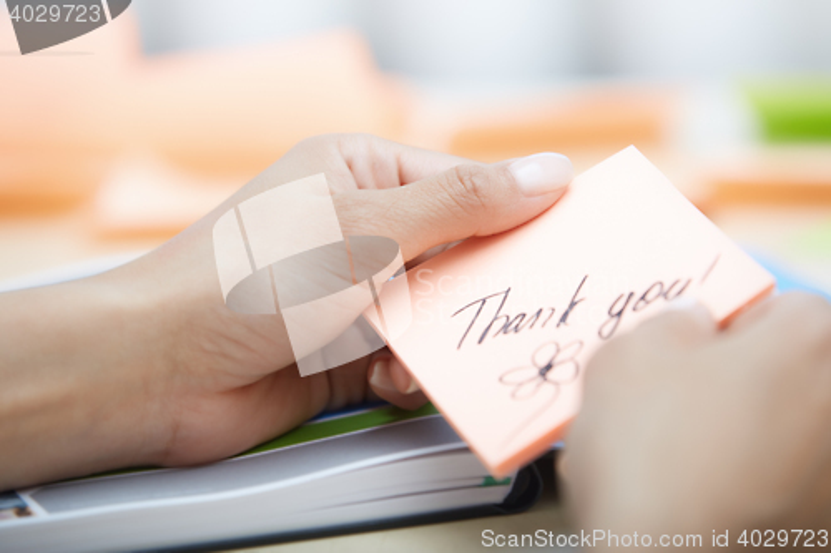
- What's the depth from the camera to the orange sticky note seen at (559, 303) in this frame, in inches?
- Close to 7.4 inches.
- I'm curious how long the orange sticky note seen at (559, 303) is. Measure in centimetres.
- Estimated 7.4 centimetres.
